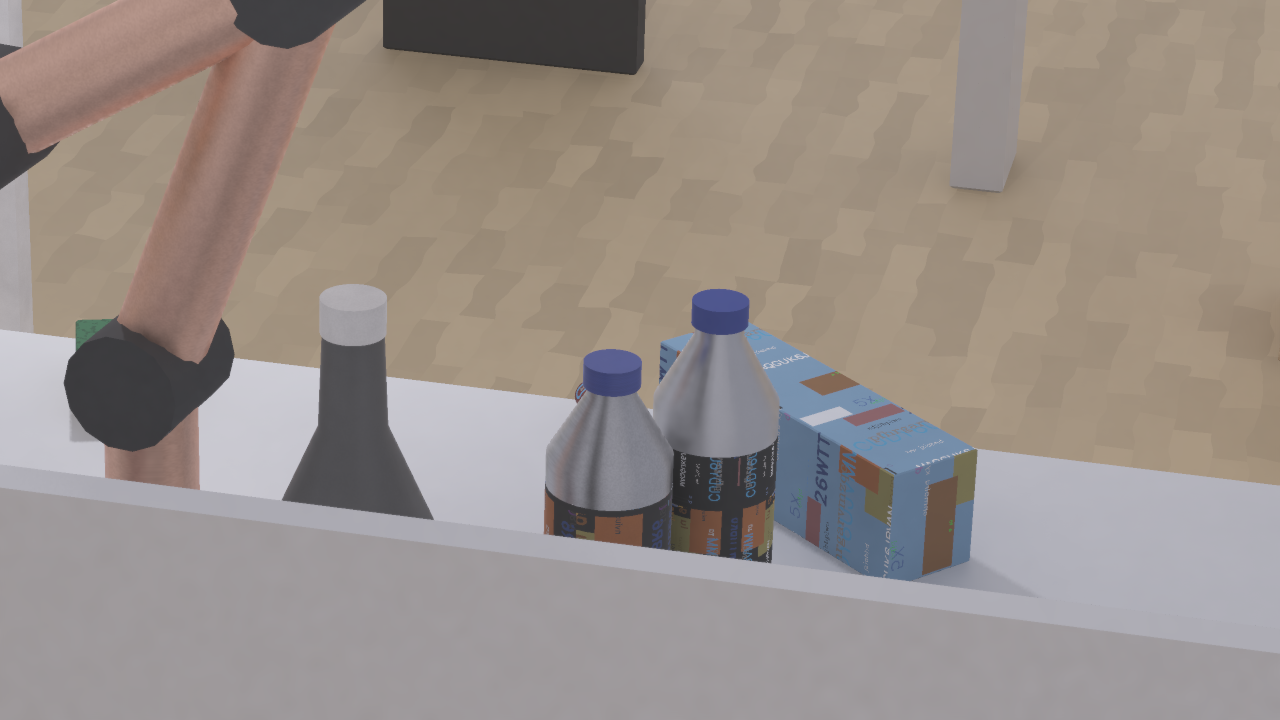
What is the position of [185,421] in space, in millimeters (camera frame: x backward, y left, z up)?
(-2028, 233, -32)

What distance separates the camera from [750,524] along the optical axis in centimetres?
208.4

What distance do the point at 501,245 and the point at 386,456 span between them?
272.5 cm

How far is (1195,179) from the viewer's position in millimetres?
4752

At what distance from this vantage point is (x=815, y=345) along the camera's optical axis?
4282 millimetres

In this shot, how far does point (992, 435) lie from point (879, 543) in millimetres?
1941

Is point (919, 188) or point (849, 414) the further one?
point (919, 188)

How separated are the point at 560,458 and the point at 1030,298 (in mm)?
2438

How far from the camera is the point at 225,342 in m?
2.041

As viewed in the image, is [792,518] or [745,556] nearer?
[745,556]

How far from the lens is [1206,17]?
5278 millimetres

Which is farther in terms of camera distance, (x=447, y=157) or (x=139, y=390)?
(x=447, y=157)

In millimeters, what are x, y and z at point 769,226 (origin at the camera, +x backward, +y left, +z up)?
(-4579, -150, 154)

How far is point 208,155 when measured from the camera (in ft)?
6.365

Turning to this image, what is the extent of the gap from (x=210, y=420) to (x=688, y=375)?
1.289 ft

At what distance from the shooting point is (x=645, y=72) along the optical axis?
502.4 centimetres

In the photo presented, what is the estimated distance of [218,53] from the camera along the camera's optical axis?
190.6 cm

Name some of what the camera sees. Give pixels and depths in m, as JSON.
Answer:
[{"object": "bottle", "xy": [720, 435], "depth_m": 2.055}]
